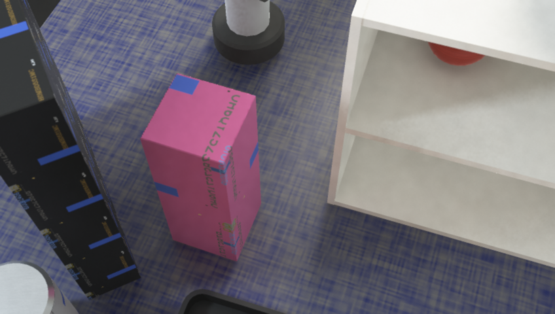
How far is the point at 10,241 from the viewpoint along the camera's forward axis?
69.4cm

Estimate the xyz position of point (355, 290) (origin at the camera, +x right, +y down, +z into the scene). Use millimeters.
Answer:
(78, 135, 665)

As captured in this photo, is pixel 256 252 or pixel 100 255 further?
pixel 256 252

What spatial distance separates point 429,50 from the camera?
63.8 centimetres

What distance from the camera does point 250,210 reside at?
67.1 cm

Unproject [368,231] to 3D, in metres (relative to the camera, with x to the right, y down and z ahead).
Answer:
(0.097, 0.079, 0.699)

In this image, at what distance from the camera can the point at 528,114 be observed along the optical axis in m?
0.599

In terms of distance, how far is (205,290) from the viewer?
0.642 metres

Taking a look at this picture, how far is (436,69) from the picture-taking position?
0.626m

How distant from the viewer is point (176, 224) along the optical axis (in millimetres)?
654

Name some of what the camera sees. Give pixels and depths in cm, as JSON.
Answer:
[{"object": "box", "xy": [205, 163], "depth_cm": 52.6}]

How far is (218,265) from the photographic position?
68.0 centimetres

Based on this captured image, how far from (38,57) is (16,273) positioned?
0.218m

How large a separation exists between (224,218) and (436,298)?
0.759ft

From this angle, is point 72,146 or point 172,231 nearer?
point 72,146

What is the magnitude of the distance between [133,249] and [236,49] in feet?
0.880

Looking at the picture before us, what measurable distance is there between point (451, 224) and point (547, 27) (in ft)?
0.916

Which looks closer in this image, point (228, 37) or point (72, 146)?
point (72, 146)
